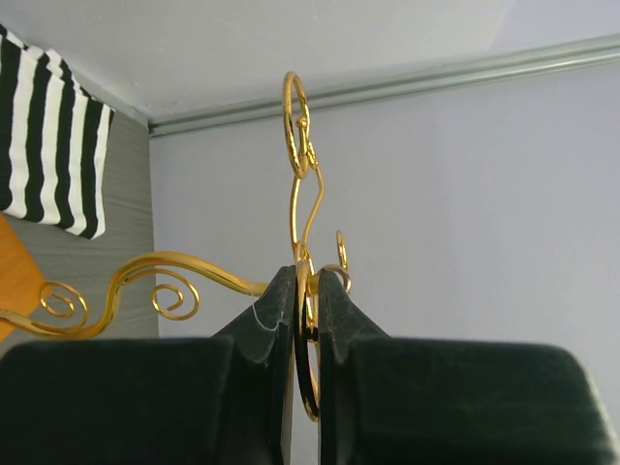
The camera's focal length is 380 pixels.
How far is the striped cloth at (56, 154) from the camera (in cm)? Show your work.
True span ≈ 21.0 cm
Edge pixels: (56, 53), (56, 225)
Span in the image = 225 − 53 = 172 px
Distance = focal length × true span ÷ span in the image = 380 × 21.0 ÷ 172 = 46.4 cm
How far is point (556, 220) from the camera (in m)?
0.591
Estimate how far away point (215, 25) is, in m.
0.462
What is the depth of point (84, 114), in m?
0.487
